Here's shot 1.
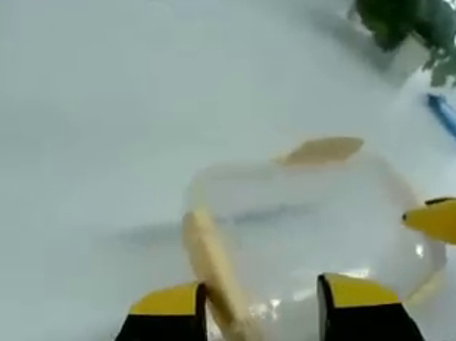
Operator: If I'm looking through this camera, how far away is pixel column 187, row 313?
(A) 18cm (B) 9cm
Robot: (B) 9cm
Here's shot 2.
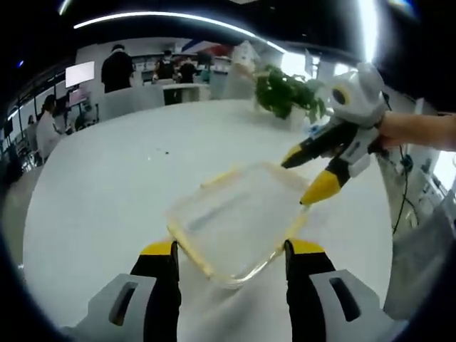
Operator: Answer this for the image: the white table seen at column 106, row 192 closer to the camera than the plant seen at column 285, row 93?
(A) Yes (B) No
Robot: (A) Yes
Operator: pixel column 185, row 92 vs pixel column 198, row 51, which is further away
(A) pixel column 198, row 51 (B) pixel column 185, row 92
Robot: (A) pixel column 198, row 51
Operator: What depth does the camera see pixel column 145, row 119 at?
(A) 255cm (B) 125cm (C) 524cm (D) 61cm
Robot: (D) 61cm
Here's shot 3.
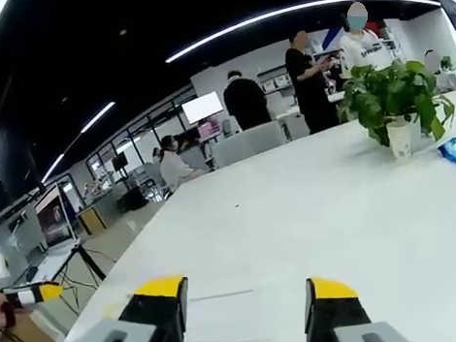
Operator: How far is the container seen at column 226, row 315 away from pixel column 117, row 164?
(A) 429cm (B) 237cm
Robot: (A) 429cm
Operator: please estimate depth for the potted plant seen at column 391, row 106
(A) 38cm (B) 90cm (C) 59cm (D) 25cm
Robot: (A) 38cm
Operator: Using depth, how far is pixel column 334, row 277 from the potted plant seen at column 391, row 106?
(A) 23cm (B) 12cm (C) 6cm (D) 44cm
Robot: (D) 44cm
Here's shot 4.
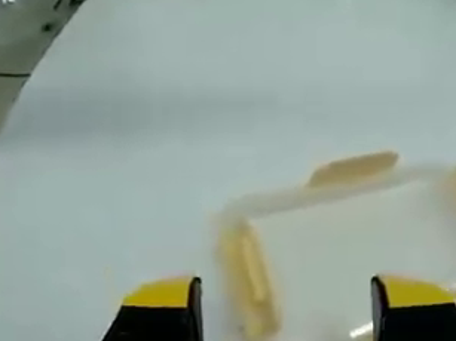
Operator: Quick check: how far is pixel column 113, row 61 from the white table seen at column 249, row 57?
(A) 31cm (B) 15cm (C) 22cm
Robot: (B) 15cm
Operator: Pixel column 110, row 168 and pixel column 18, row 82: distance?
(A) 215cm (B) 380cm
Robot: (A) 215cm
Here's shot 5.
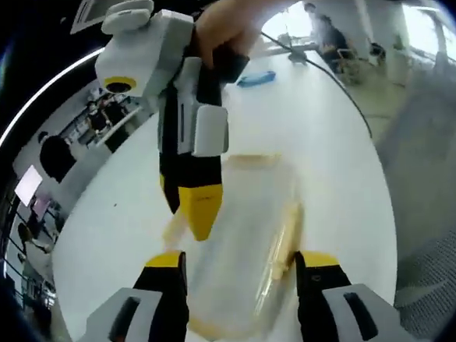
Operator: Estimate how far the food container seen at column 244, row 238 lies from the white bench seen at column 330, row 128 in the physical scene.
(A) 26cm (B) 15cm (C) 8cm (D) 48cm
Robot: (A) 26cm
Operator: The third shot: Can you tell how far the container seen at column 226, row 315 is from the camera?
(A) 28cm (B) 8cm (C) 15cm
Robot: (A) 28cm
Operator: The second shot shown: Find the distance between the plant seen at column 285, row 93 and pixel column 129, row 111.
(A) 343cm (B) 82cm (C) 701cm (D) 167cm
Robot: (B) 82cm
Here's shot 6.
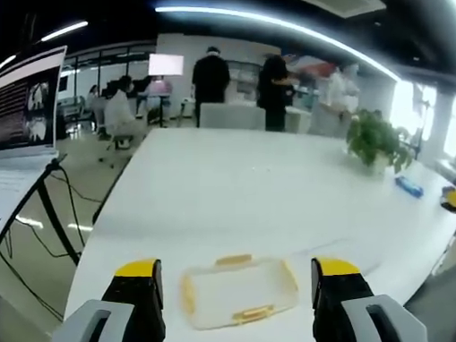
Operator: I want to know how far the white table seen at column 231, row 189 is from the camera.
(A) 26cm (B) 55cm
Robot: (B) 55cm
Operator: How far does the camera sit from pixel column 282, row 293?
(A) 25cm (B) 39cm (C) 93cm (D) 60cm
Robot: (A) 25cm
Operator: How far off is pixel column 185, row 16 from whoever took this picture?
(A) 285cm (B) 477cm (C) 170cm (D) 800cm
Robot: (A) 285cm
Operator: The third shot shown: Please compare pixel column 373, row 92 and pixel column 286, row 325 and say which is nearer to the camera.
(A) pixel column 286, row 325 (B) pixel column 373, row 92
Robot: (A) pixel column 286, row 325
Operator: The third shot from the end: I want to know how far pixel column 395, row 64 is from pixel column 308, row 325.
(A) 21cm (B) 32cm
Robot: (B) 32cm
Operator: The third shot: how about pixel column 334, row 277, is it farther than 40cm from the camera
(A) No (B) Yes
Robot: (A) No
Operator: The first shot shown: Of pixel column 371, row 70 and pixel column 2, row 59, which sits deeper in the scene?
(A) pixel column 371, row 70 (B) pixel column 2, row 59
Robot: (A) pixel column 371, row 70
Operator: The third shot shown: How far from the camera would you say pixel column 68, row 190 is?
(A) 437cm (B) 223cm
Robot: (A) 437cm
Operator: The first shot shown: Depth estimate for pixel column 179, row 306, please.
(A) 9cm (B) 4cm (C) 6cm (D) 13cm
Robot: (A) 9cm
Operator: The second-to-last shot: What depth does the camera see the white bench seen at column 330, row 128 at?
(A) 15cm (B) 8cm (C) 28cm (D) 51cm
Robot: (C) 28cm
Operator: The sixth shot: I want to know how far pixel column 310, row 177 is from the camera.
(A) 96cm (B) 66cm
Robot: (B) 66cm
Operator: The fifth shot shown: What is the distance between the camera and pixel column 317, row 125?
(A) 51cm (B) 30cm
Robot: (B) 30cm
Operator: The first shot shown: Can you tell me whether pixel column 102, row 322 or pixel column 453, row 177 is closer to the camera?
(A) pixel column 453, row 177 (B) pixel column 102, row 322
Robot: (B) pixel column 102, row 322
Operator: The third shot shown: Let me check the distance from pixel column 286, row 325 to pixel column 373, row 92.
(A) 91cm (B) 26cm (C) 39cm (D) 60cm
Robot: (D) 60cm
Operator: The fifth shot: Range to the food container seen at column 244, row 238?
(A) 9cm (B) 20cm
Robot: (B) 20cm
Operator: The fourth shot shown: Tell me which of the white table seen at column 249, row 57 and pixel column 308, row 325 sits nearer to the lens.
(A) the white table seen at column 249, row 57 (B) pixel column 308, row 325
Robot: (B) pixel column 308, row 325
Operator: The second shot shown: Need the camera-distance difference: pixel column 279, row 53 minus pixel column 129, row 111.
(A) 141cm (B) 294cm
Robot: (B) 294cm
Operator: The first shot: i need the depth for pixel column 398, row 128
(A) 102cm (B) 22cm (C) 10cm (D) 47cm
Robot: (D) 47cm
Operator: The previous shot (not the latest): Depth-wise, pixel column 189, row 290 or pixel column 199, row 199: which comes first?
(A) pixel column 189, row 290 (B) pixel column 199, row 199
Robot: (B) pixel column 199, row 199
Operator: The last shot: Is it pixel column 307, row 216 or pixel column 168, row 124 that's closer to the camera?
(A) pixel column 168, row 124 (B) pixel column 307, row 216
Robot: (B) pixel column 307, row 216
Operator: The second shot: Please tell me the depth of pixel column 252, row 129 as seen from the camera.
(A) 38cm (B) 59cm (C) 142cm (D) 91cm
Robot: (B) 59cm
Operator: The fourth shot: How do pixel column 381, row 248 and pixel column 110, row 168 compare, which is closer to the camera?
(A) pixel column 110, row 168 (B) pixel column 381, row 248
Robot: (B) pixel column 381, row 248
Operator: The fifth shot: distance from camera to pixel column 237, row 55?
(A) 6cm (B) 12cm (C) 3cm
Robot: (B) 12cm
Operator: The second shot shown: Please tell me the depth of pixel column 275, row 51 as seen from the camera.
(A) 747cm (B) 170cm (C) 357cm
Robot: (C) 357cm
